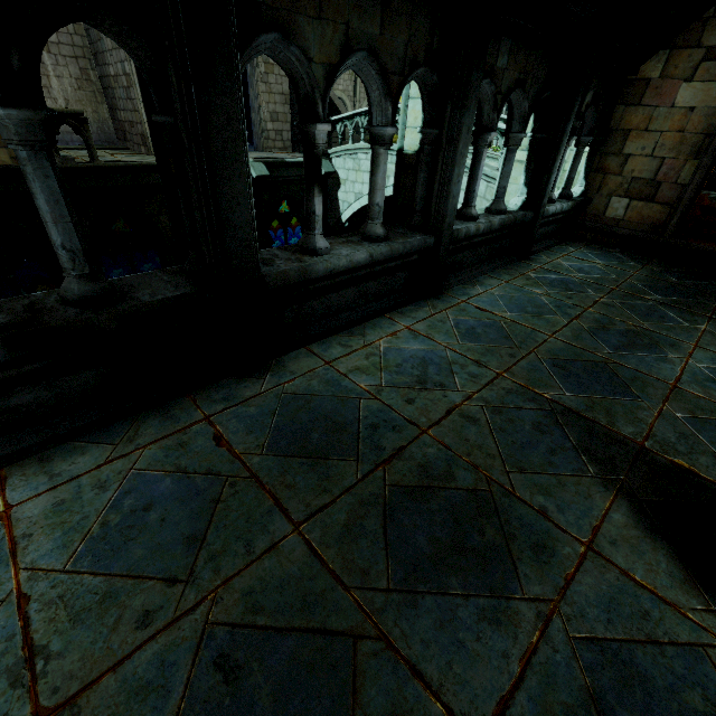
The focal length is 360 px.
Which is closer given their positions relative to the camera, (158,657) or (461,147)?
(158,657)

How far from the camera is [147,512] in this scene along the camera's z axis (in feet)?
7.90

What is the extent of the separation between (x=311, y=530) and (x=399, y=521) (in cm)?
60

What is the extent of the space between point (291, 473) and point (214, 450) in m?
0.68

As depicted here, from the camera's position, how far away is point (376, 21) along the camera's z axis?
132 inches

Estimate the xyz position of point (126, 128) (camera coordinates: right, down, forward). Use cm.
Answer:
(-860, -856, 1333)

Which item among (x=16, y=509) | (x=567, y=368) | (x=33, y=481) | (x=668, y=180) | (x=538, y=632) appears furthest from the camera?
(x=668, y=180)

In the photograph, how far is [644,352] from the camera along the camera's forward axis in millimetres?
4555

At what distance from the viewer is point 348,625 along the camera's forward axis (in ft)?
6.35

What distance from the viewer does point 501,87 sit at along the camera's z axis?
198 inches

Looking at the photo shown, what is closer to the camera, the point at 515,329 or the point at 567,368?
the point at 567,368

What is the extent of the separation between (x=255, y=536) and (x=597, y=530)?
2.33 meters

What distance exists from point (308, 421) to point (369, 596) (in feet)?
4.92

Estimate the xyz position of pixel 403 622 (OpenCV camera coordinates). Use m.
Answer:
(0.25, 1.45, 1.96)

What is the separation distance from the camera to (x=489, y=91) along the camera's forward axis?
4898mm

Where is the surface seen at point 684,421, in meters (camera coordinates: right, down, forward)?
(3.18, 0.62, 3.49)

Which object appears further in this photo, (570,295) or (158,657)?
(570,295)

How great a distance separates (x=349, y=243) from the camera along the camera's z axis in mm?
4523

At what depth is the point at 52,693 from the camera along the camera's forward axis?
1653 mm

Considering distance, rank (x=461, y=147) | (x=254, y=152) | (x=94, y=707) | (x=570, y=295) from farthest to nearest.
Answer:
(x=254, y=152) → (x=570, y=295) → (x=461, y=147) → (x=94, y=707)

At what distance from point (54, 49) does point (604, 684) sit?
20.4m

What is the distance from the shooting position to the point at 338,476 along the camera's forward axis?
274 centimetres

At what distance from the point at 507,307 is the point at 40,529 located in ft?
18.7
